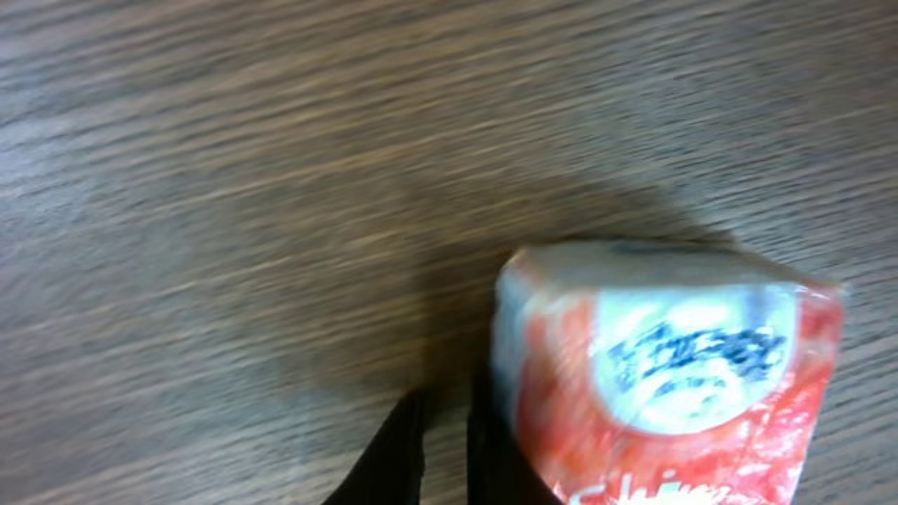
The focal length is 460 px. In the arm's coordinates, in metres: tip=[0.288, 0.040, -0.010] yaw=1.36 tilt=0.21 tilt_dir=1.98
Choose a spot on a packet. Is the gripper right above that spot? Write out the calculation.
Packet: pixel (665, 341)
Where the gripper would land: (441, 409)
Gap right in the picture ≈ 0.032 m
Gap up in the picture ≈ 0.026 m
Picture right, in the arm's axes = (cos(yaw), sin(yaw)) = (cos(1.36), sin(1.36)) = (0.209, 0.978)
Picture up, in the arm's axes = (-sin(yaw), cos(yaw)) = (-0.978, 0.209)
Move = gap right × picture right + gap up × picture up = 0.032 × (0.209, 0.978) + 0.026 × (-0.978, 0.209) = (-0.019, 0.037) m
Target = tip + move = (0.288, 0.040) + (-0.019, 0.037) = (0.269, 0.077) m
Length of the move = √((-0.019)² + 0.037²) = 0.042 m
Lined up (within 0.02 m)? 0.042 ≥ 0.02, so no
